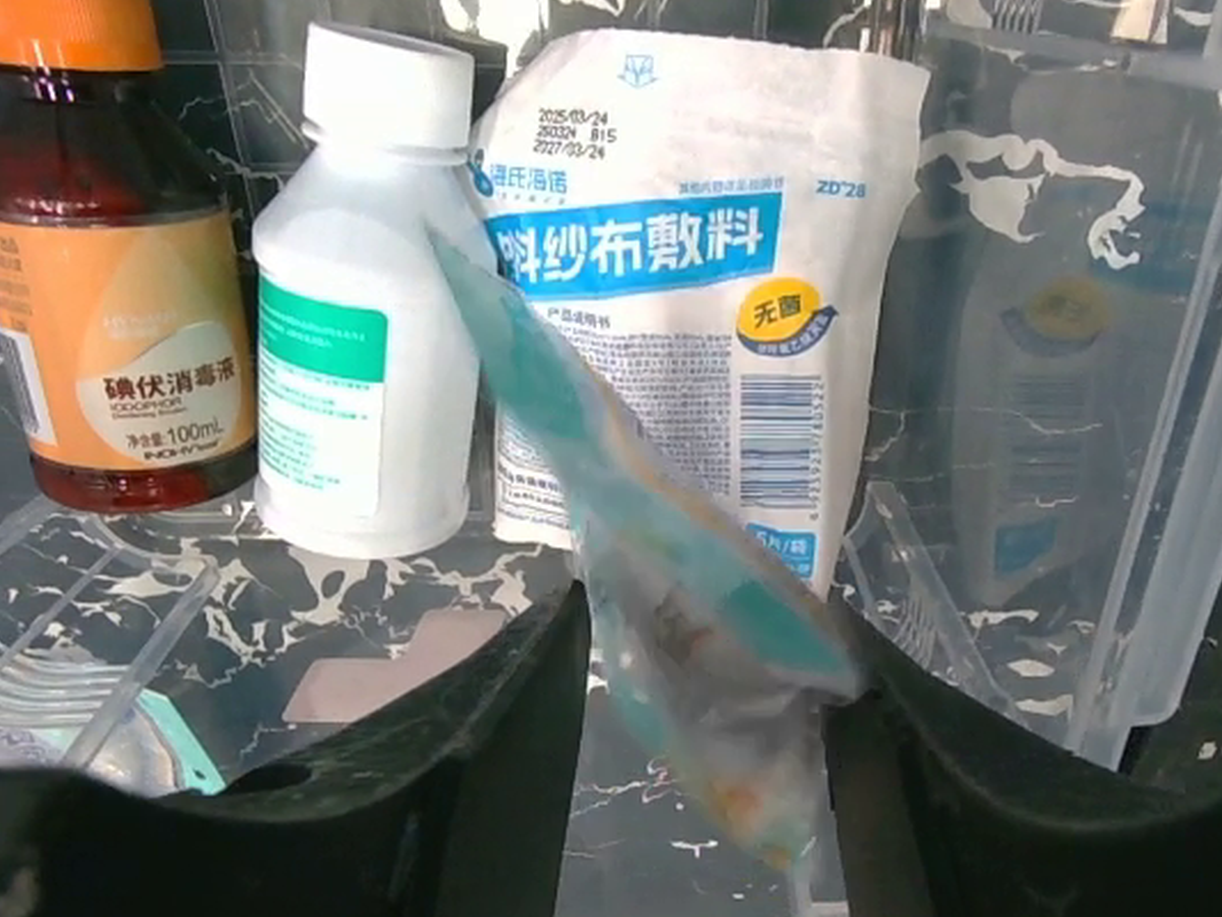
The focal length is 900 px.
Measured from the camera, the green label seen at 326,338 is 0.17 m away.
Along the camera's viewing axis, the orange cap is 0.15 m out.
